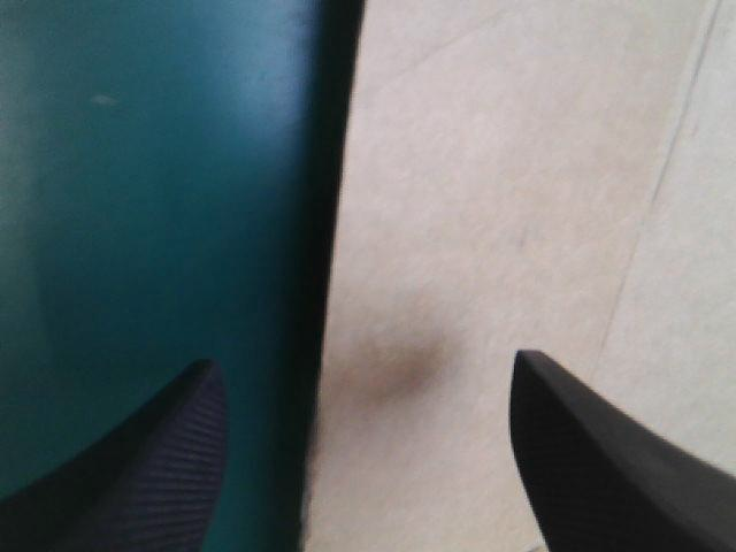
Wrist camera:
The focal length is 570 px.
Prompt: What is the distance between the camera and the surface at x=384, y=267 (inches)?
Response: Close to 6 in.

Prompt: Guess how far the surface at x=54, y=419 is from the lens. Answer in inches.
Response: 6 in or so.

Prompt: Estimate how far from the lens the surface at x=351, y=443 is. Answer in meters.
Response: Approximately 0.15 m.

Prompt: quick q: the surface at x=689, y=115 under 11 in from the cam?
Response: Yes

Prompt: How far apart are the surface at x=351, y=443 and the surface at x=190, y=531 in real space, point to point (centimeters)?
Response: I'd say 6 cm.

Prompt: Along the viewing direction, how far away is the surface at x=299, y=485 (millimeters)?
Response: It's about 170 mm away.

